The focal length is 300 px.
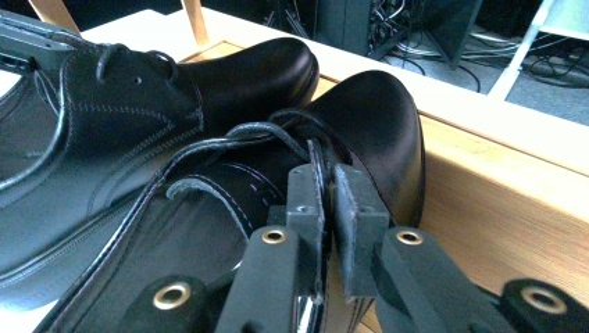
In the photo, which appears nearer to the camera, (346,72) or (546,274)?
(546,274)

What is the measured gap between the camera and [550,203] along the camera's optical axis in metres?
0.21

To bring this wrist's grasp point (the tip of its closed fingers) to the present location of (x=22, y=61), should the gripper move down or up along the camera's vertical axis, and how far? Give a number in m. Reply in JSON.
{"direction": "up", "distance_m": 0.063}

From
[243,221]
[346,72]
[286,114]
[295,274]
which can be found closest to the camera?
[295,274]

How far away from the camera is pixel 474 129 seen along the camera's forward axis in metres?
0.26

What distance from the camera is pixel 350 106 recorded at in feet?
0.62

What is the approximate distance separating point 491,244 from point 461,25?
4.831ft

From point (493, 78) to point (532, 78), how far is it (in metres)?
0.20

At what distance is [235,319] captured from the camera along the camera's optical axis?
0.155ft

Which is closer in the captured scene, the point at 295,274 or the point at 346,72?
the point at 295,274

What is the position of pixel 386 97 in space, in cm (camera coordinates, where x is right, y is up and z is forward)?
(6.2, 4.6, 20.3)

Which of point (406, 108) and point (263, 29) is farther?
point (263, 29)

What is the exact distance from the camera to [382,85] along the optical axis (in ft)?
0.70

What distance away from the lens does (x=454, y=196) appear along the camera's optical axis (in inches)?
8.50

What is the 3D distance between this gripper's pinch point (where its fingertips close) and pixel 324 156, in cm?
1.2

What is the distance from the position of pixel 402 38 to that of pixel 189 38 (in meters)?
1.57

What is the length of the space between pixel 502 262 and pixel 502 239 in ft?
0.06

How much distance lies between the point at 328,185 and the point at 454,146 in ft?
0.65

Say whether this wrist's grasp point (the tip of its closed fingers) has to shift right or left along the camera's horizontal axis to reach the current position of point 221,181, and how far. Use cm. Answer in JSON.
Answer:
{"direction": "left", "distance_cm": 3.4}

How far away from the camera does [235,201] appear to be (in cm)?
9.5

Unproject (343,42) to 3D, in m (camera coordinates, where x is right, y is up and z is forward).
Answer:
(0.248, 0.618, 1.499)

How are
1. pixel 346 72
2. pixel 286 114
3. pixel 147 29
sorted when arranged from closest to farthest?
pixel 286 114, pixel 346 72, pixel 147 29

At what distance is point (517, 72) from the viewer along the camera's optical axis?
5.016ft

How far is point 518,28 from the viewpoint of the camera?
183.3cm

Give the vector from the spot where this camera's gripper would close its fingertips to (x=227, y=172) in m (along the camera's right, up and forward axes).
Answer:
(-0.033, 0.004, -0.001)

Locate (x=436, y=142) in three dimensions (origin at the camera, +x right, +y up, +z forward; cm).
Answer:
(12.0, 2.0, 25.3)

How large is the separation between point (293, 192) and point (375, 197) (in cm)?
2.2
